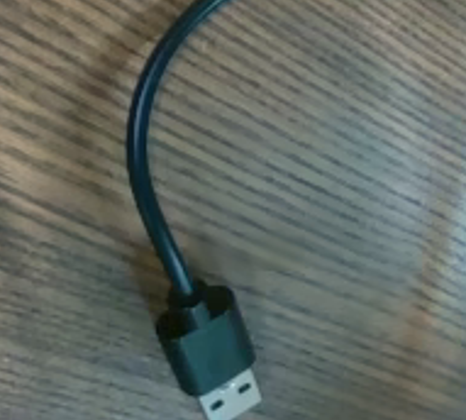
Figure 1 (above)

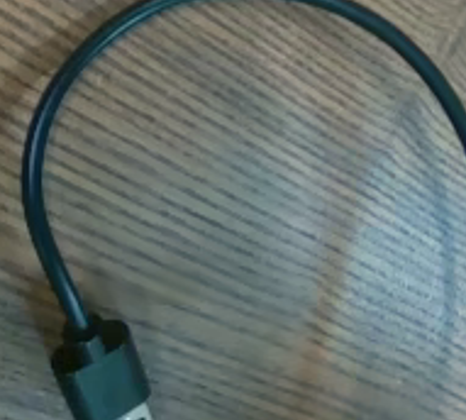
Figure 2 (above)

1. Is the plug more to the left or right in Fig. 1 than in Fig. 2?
right
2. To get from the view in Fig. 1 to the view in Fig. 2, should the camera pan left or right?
right
